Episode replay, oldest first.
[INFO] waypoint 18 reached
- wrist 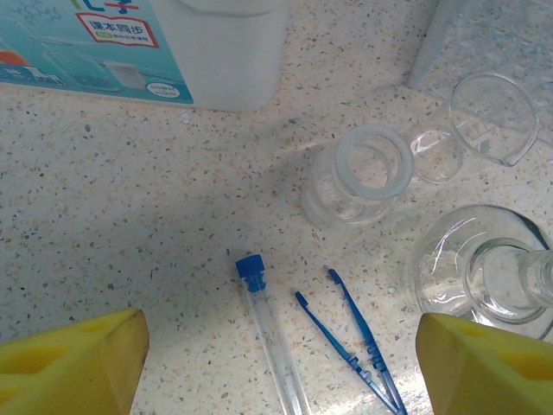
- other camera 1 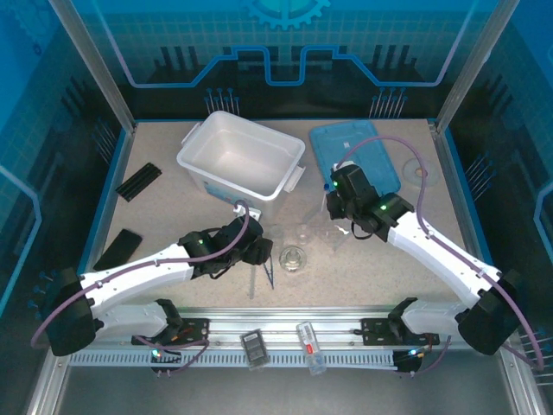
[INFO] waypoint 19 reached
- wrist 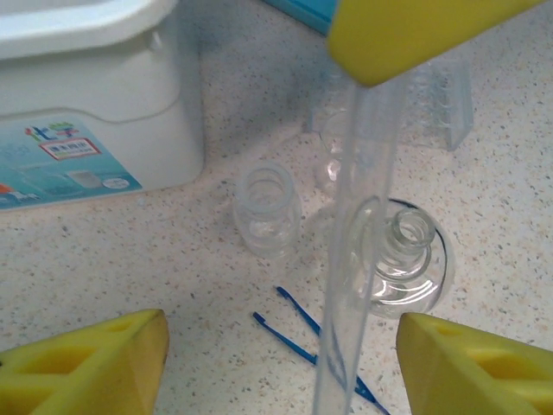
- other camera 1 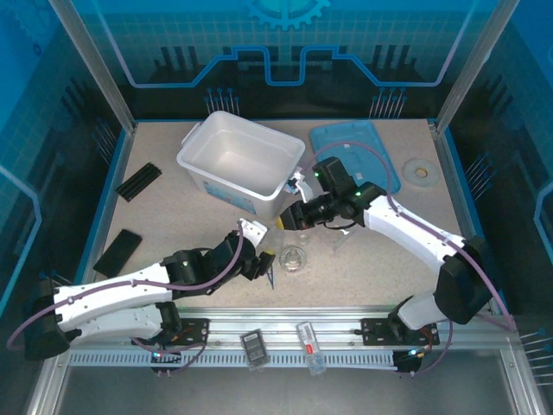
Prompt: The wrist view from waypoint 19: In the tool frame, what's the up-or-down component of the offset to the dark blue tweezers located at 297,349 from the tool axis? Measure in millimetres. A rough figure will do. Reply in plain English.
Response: To bring the jaws onto the dark blue tweezers located at 297,349 vertically in the wrist view, the gripper should travel 115 millimetres down.

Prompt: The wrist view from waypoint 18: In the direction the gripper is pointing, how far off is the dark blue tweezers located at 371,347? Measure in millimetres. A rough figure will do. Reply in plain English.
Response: Counting only the direction the gripper points, the dark blue tweezers located at 371,347 is ahead of the jaw tips by 71 millimetres.

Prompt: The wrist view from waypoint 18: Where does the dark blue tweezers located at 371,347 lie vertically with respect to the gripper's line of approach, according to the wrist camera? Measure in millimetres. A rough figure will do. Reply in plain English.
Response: In the eye-in-hand camera, the up/down gap between the gripper's aim and the dark blue tweezers located at 371,347 is 89 millimetres down.

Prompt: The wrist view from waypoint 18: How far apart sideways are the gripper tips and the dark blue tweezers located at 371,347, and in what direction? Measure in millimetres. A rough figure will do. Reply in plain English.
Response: Relative to the jaws, the side-to-side position of the dark blue tweezers located at 371,347 is 53 millimetres right.

